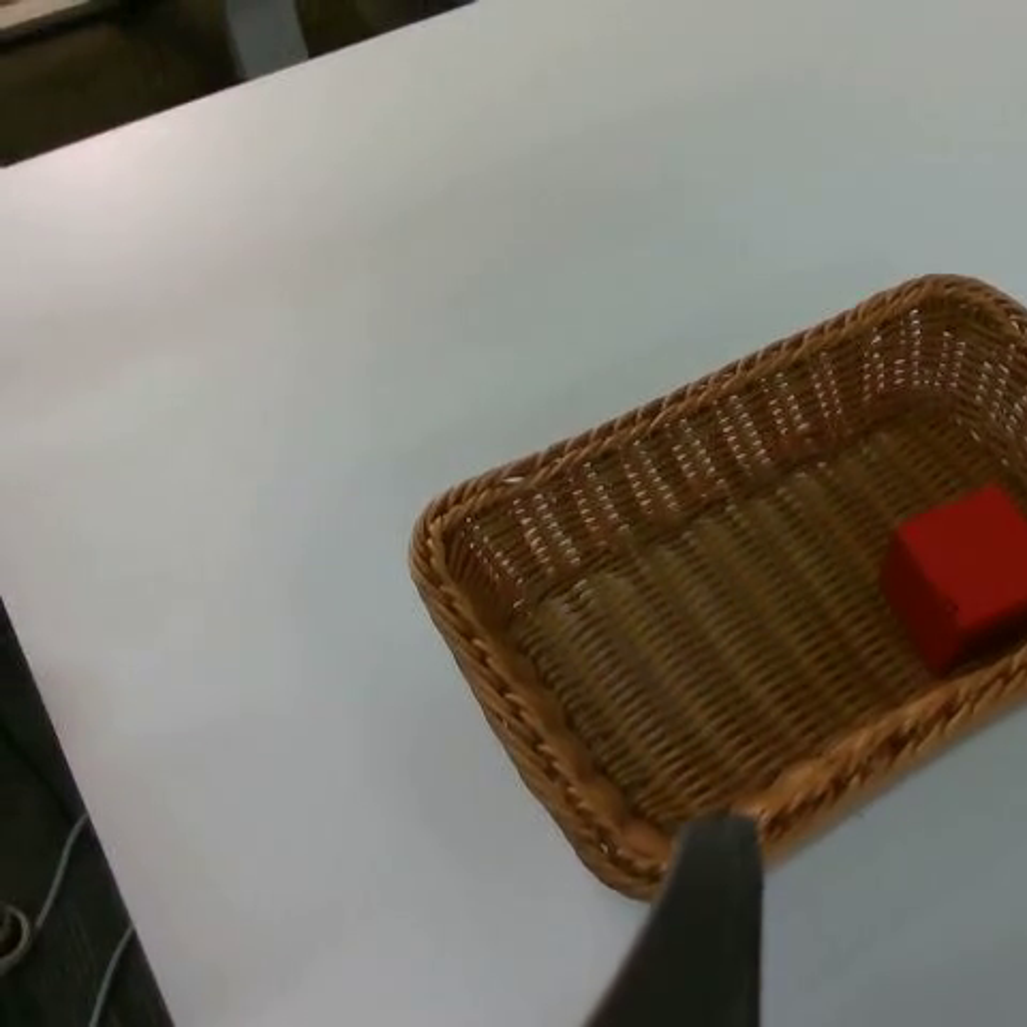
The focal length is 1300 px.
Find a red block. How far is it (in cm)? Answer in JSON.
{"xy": [968, 578], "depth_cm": 49.6}
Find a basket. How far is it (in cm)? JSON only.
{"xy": [653, 598], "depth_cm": 55.2}
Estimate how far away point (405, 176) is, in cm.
72.2
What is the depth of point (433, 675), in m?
0.543
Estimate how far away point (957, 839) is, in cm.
50.4
